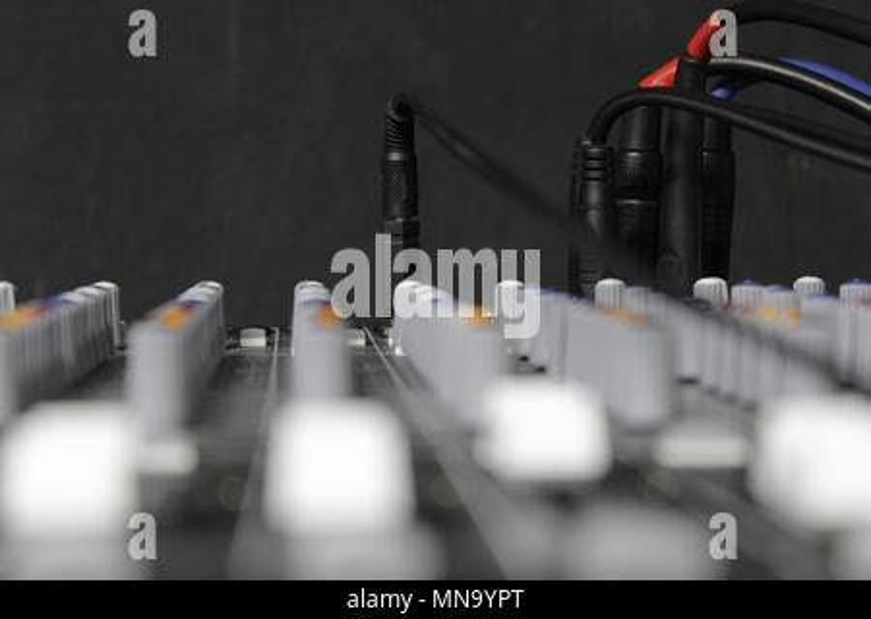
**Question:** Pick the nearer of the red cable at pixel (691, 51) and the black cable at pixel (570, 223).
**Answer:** The black cable

